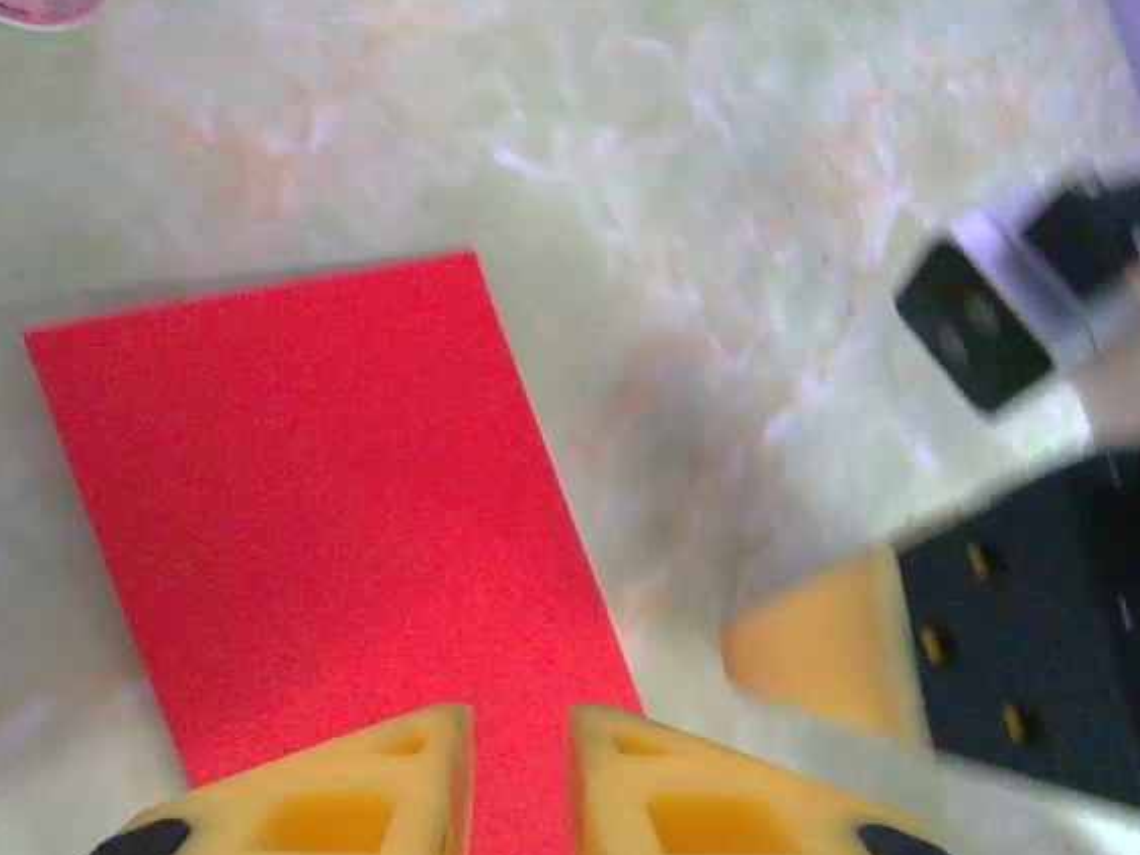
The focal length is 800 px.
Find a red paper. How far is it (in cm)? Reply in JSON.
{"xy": [318, 487], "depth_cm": 16.0}
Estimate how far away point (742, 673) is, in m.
0.165
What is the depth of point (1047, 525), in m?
0.135
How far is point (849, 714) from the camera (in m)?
0.144
